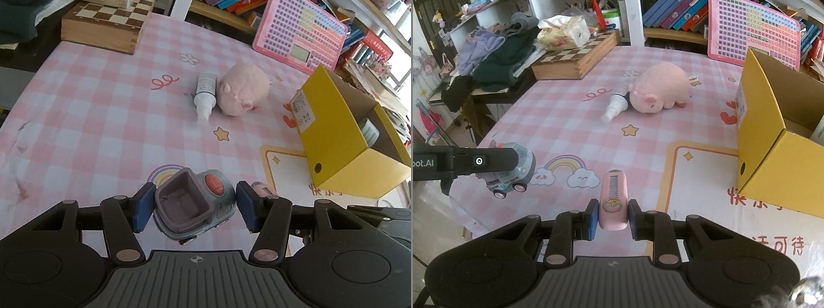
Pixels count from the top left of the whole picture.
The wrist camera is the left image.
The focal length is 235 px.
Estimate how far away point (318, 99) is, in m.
0.399
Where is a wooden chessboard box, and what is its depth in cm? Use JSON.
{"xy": [106, 21], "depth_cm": 35.4}
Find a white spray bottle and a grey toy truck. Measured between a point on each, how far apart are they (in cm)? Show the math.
White spray bottle: pixel (205, 94), depth ≈ 34.9 cm
Grey toy truck: pixel (193, 203), depth ≈ 13.5 cm
Offset in the image plane ≈ 9.8 cm
Depth offset = 34.9 − 13.5 = 21.4 cm
Total distance = √(offset in the image plane² + depth offset²) = √(9.8² + 21.4²) = 23.5 cm
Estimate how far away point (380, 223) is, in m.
0.146
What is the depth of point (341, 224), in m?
0.076
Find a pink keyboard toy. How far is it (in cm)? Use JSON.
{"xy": [299, 38], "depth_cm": 62.4}
